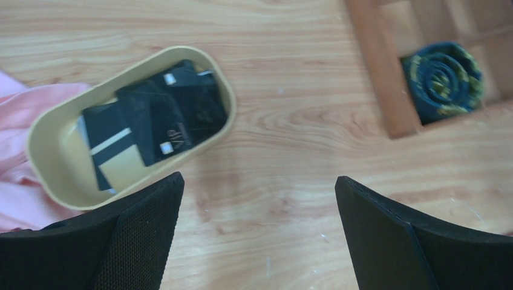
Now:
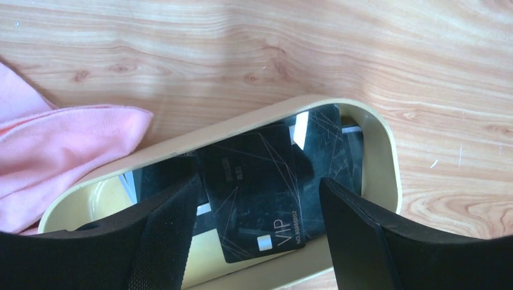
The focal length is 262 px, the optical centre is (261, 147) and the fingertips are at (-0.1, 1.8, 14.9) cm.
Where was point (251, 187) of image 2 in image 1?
[150, 112]
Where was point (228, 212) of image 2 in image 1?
[140, 131]
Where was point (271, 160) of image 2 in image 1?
[158, 94]
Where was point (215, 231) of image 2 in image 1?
[135, 145]
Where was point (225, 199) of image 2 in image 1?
[136, 122]
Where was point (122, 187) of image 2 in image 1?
[80, 134]
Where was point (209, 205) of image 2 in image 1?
[129, 128]
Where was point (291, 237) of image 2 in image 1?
[183, 141]
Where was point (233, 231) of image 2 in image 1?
[144, 143]
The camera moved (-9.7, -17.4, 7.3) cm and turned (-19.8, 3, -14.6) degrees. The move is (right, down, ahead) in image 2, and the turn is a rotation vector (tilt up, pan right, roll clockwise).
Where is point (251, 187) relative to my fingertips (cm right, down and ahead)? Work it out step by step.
Same point in image 1: (150, 112)
Lens distortion: small
Without the rotation = (150, 112) rotated by (19.8, -3, 14.6) degrees = (144, -26)
Shift in y = -26 - 187 = -213 px
Pixels from centre = -26 - 147 = -173 px
Depth = (focal length * move down - pixels from centre * move ahead) / shift = (262 * (-17.4) - (-173) * 7.3) / (-213) = (-4558.8 - (-1262.9)) / (-213) = -3295.9 / (-213) = 15.5 cm
Right of the camera = (x - centre x) * depth / focal length = (251 - 261) * 15.5 / 262 = -0.6 cm
Down from the camera = (y - centre y) * depth / focal length = (187 - 147) * 15.5 / 262 = 2.4 cm
Offset = (right, down, depth) - fingertips = (-0.6, 2.4, 15.5) - (-0.1, 1.8, 14.9) = (-0.5, 0.6, 0.6) cm
Between the fingers? yes
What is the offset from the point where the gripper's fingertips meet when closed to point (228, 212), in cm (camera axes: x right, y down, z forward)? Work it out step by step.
Same point in image 1: (140, 131)
Lens distortion: small
Without the rotation = (140, 131) rotated by (19.8, -3, 14.6) degrees = (130, -5)
Shift in y = -5 - 212 = -217 px
Pixels from centre = -5 - 147 = -152 px
Depth = (focal length * move down - pixels from centre * move ahead) / shift = (262 * (-17.4) - (-152) * 7.3) / (-217) = (-4558.8 - (-1109.6)) / (-217) = -3449.2 / (-217) = 15.9 cm
Right of the camera = (x - centre x) * depth / focal length = (228 - 261) * 15.9 / 262 = -2.0 cm
Down from the camera = (y - centre y) * depth / focal length = (212 - 147) * 15.9 / 262 = 3.9 cm
Offset = (right, down, depth) - fingertips = (-2.0, 3.9, 15.9) - (-0.1, 1.8, 14.9) = (-1.9, 2.1, 1.0) cm
Between the fingers? no
